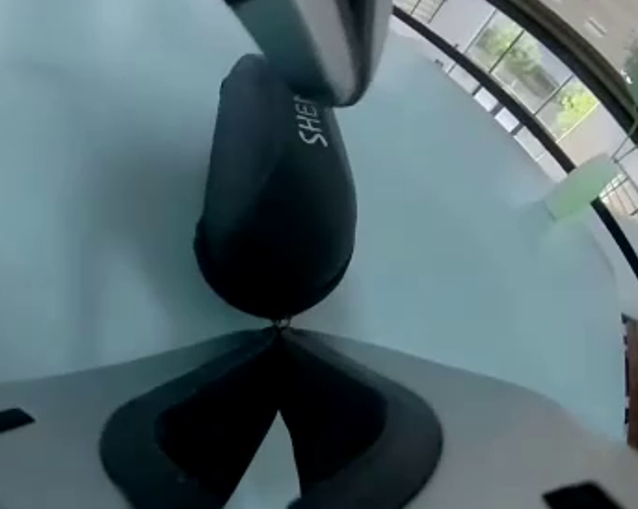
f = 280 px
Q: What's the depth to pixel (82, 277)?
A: approx. 9.8 cm
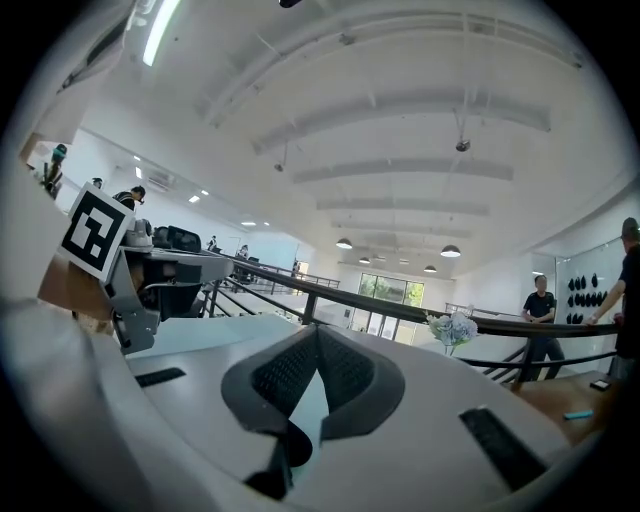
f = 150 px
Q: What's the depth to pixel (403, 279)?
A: approx. 561.8 cm
